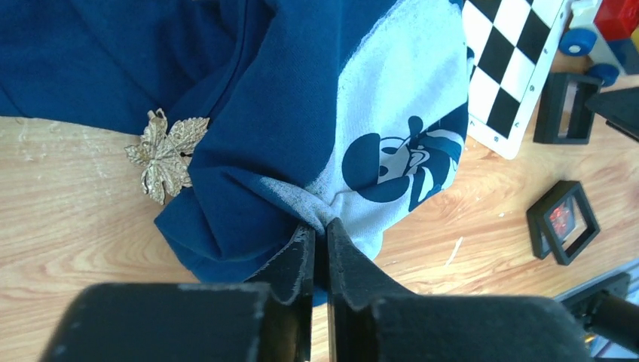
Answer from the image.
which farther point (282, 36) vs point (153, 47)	point (153, 47)
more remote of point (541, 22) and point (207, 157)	point (541, 22)
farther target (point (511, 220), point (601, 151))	point (601, 151)
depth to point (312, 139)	12.5cm
